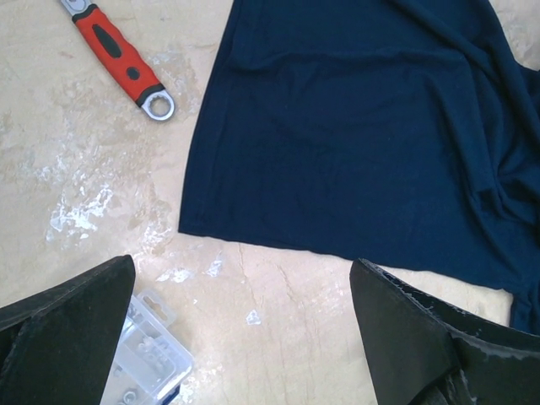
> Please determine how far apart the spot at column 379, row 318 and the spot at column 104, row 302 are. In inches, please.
3.5
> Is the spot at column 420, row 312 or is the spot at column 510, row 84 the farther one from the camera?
spot at column 510, row 84
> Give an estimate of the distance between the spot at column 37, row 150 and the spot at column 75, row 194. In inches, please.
2.2
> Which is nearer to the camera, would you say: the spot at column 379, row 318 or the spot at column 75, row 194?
spot at column 379, row 318
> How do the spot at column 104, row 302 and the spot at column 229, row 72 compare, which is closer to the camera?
spot at column 104, row 302
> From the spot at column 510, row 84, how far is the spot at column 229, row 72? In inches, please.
12.9
